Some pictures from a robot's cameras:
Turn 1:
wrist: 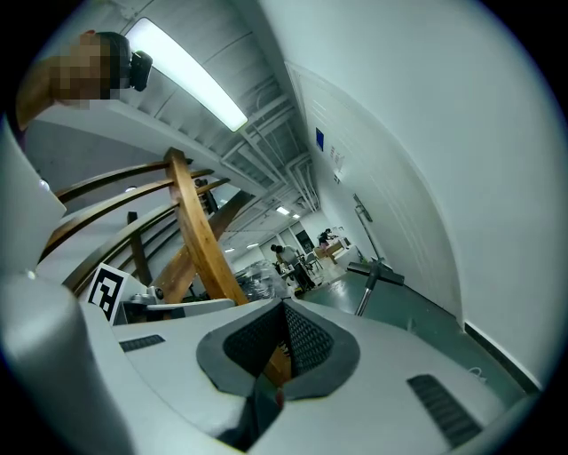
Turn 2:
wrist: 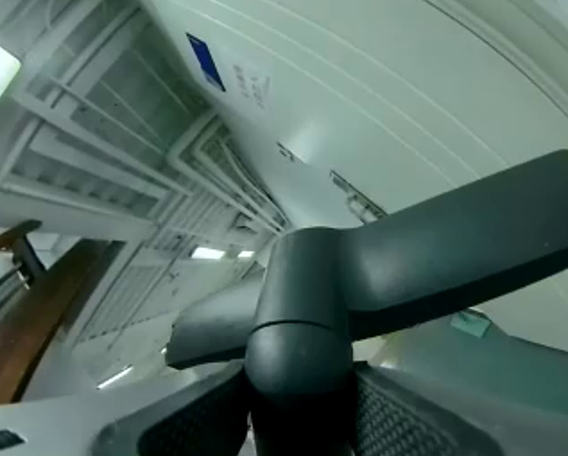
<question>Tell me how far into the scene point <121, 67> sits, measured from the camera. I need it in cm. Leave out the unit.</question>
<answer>139</answer>
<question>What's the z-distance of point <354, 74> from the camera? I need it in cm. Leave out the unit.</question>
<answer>51</answer>
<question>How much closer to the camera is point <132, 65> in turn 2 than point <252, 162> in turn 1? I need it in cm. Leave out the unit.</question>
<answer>38</answer>
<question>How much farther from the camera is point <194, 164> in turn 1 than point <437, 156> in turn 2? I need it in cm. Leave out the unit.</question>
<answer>80</answer>
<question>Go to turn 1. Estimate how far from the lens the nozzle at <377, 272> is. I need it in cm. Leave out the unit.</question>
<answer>50</answer>
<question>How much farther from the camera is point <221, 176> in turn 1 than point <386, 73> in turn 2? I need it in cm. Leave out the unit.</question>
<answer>132</answer>
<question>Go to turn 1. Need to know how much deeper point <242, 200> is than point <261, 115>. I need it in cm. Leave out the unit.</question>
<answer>101</answer>
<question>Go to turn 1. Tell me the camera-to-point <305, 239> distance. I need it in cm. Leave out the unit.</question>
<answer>541</answer>
